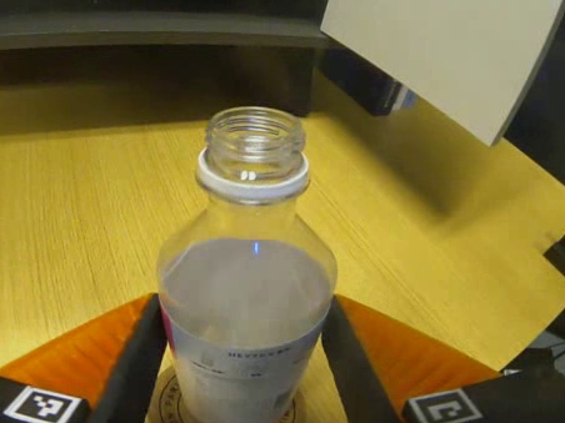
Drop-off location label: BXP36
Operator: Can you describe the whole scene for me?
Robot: An uncapped, see-through item stands upright in the middle of a light wood-grain surface, with orange and black gripper fingers on either side of it. Behind it is a dark ledge, and a pale flat panel juts in from the upper right. Black and white square markers are visible on the gripper in the lower corners.
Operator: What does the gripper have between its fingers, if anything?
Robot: A clear plastic bottle
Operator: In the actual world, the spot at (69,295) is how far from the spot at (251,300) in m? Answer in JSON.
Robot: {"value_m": 0.173}
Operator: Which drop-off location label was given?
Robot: BXP36
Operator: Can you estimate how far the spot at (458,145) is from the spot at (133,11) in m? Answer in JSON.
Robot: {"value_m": 0.432}
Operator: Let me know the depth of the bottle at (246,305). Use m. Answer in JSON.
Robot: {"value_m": 0.111}
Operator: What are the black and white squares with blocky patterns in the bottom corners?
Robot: They are printed square markers attached to the gripper's fingers.
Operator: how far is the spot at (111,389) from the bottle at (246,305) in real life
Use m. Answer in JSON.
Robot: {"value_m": 0.047}
